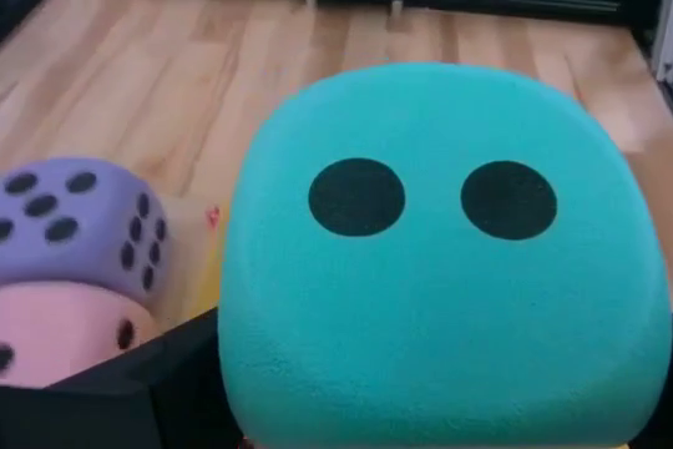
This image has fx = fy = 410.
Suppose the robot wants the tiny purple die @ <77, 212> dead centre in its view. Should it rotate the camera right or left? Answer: left
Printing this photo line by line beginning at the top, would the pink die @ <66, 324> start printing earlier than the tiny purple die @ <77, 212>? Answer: no
